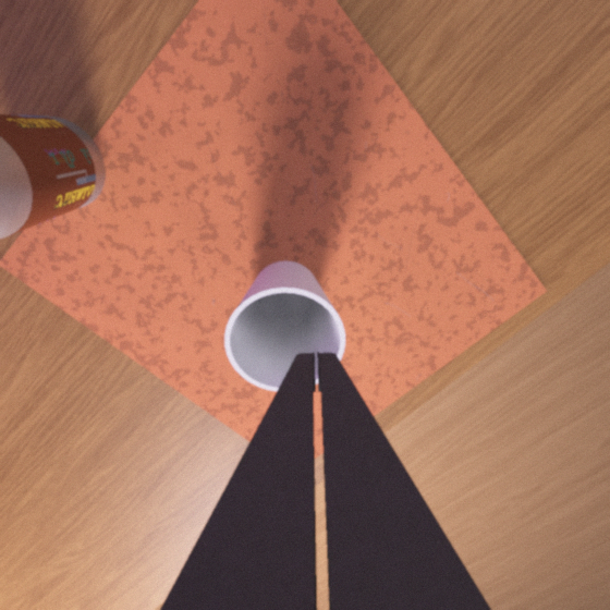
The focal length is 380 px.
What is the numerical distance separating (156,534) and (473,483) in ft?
3.91

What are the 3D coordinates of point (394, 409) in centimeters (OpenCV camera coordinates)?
(8.5, 9.8, 35.8)

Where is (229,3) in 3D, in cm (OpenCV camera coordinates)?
(-4.4, -17.6, 22.2)

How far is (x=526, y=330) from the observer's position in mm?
1039

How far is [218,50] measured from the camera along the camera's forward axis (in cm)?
23.2

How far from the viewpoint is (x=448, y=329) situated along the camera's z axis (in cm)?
32.3

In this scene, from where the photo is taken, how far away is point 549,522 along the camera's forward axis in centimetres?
139.7

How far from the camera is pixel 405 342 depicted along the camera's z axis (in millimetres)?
327

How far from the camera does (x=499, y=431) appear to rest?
1.20 meters

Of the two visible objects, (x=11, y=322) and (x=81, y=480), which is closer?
(x=11, y=322)

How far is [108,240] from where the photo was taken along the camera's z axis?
10.95 inches

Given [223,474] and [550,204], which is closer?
[550,204]

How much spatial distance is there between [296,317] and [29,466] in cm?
30.7

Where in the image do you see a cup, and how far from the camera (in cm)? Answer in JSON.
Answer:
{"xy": [281, 325], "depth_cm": 30.0}

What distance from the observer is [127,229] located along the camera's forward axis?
27.5 cm

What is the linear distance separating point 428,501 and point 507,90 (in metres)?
1.39

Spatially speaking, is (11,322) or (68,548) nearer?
(11,322)

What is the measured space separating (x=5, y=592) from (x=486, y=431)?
1187 millimetres
